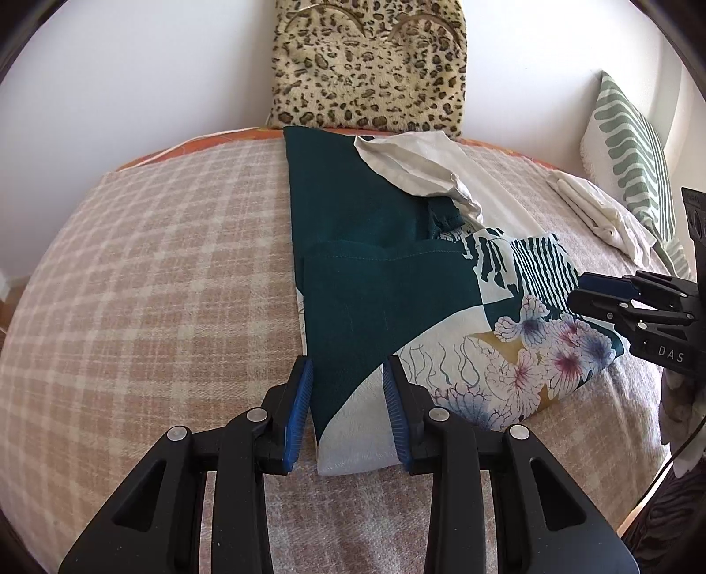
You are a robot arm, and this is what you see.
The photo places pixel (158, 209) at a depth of 24 cm.
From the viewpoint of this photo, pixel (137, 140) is 41 cm away.
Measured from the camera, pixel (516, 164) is 41 cm away.
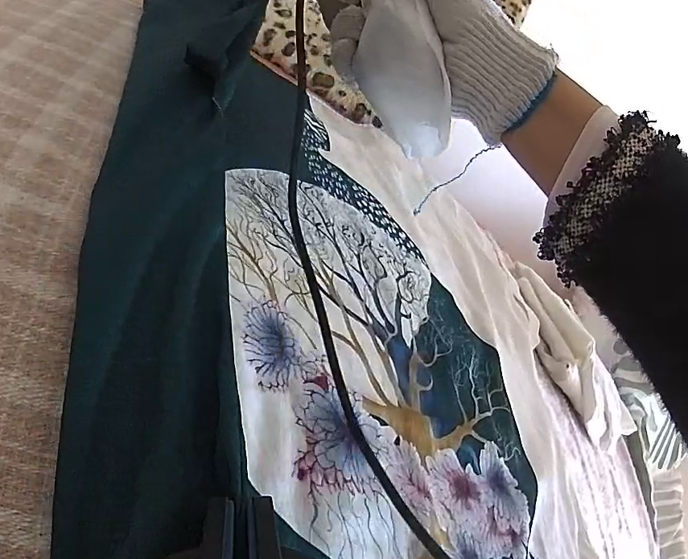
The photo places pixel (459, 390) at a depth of 31 cm.
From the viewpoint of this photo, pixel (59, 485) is 10 cm away.
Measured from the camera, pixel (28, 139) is 18 cm away.
